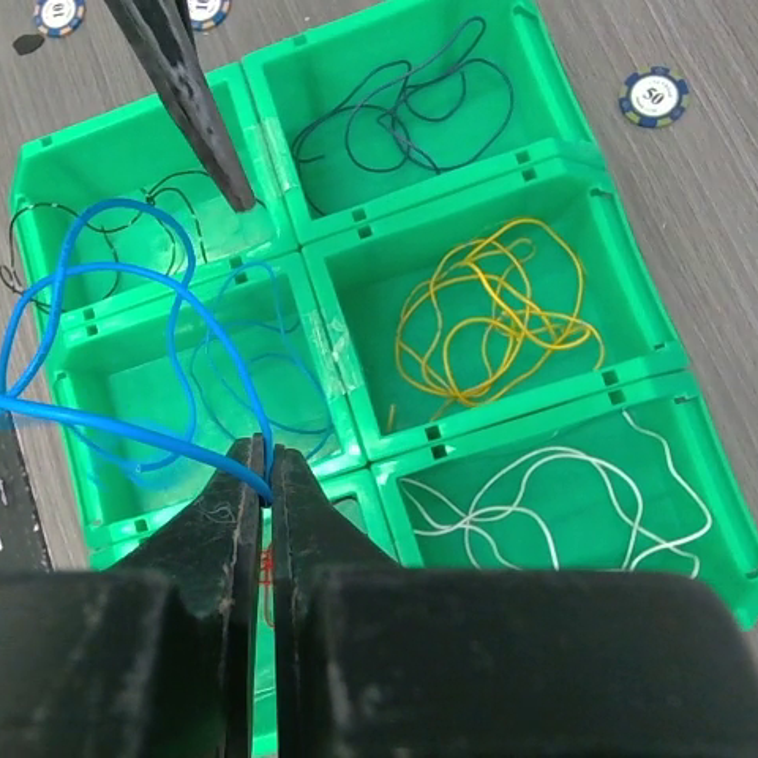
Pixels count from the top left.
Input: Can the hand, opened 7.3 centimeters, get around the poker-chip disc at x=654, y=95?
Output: Yes
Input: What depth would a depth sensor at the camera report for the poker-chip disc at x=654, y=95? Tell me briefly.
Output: The poker-chip disc at x=654, y=95 sits 42.0 centimeters from the camera.
